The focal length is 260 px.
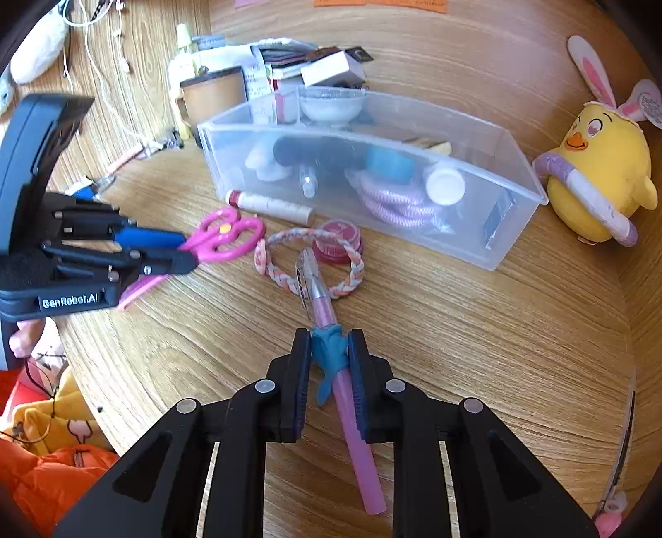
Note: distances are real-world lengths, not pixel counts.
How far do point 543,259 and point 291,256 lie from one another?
22.3 centimetres

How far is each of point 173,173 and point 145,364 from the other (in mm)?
261

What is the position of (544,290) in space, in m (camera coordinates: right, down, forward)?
(0.177, 0.012, 0.151)

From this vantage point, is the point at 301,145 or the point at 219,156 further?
the point at 219,156

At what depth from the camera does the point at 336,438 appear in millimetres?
103

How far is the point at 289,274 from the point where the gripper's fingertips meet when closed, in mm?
58

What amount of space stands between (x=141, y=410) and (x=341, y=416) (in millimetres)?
115

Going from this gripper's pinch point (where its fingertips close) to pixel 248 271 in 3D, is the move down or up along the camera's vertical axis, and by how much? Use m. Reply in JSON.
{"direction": "up", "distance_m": 0.039}

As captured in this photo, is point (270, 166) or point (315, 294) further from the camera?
point (270, 166)

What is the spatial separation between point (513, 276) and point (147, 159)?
0.525 metres

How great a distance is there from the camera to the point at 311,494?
8.5cm

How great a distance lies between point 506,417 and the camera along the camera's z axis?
99 millimetres

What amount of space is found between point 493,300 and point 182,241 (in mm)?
233

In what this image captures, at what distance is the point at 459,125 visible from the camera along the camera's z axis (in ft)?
0.698

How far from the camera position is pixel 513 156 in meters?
0.157

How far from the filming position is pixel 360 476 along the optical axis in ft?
0.256

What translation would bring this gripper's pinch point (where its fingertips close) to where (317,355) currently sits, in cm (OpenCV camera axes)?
(-0.5, 0.2, -1.0)

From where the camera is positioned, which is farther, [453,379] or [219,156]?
[219,156]

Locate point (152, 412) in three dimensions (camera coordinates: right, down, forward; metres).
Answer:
(-0.098, 0.078, 0.104)

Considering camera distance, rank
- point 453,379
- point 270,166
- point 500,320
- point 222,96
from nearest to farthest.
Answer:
1. point 453,379
2. point 500,320
3. point 270,166
4. point 222,96

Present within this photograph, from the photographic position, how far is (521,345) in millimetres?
126

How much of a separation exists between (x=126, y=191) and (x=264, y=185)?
0.244 meters

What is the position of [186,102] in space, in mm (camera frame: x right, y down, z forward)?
(-191, -237, 252)

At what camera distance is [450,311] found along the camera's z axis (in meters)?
0.146

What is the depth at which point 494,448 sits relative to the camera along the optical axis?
0.049 m

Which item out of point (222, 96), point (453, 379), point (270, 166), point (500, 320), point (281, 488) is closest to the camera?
point (281, 488)

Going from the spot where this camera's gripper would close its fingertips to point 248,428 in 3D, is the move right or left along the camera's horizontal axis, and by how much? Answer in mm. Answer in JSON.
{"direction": "left", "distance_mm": 22}
